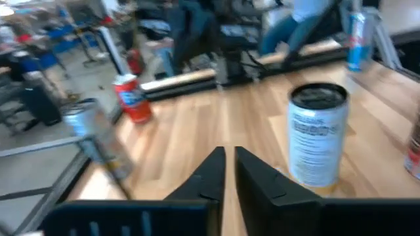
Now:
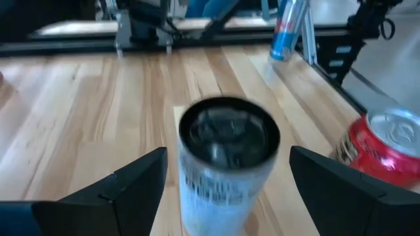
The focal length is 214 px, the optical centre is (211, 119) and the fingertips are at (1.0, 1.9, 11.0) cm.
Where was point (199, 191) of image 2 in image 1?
[302, 129]
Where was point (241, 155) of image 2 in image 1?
[326, 105]
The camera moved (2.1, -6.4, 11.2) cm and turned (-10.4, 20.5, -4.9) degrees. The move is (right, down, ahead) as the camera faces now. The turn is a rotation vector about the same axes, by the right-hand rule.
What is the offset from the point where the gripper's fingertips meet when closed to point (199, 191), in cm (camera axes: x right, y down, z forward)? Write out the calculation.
In image 1: (302, 129)
Lens distortion: small
With the camera's turn undone = (302, 129) rotated by (10.4, -20.5, 4.9) degrees = (221, 94)
Disparity in y = 94 - 191 = -97 px
Pixels from centre = 94 - 119 = -25 px
Depth = (focal length * move down - pixels from centre * move ahead) / disparity = (214 * (-6.4) - (-25) * 11.2) / (-97) = (-1369.6 - (-280)) / (-97) = -1089.6 / (-97) = 11.2 cm
Right of the camera = (x - centre x) * depth / focal length = (199 - 211) * 11.2 / 214 = -0.6 cm
Down from the camera = (y - centre y) * depth / focal length = (191 - 119) * 11.2 / 214 = 3.8 cm
Offset = (right, down, depth) - fingertips = (-0.6, 3.8, 11.2) - (1.0, 1.9, 11.0) = (-1.6, 1.9, 0.2) cm
Is that point where the fingertips would close? no
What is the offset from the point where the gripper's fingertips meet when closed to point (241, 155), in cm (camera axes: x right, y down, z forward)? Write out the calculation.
In image 1: (326, 105)
Lens distortion: small
With the camera's turn undone = (326, 105) rotated by (10.4, -20.5, 4.9) degrees = (244, 75)
Disparity in y = 75 - 155 = -80 px
Pixels from centre = 75 - 119 = -44 px
Depth = (focal length * move down - pixels from centre * move ahead) / disparity = (214 * (-6.4) - (-44) * 11.2) / (-80) = (-1369.6 - (-492.8)) / (-80) = -876.8 / (-80) = 11.0 cm
Right of the camera = (x - centre x) * depth / focal length = (241 - 211) * 11.0 / 214 = 1.5 cm
Down from the camera = (y - centre y) * depth / focal length = (155 - 119) * 11.0 / 214 = 1.9 cm
Offset = (right, down, depth) - fingertips = (1.5, 1.9, 11.0) - (1.0, 1.9, 11.0) = (0.5, 0.0, 0.0) cm
Is that point where the fingertips would close? yes
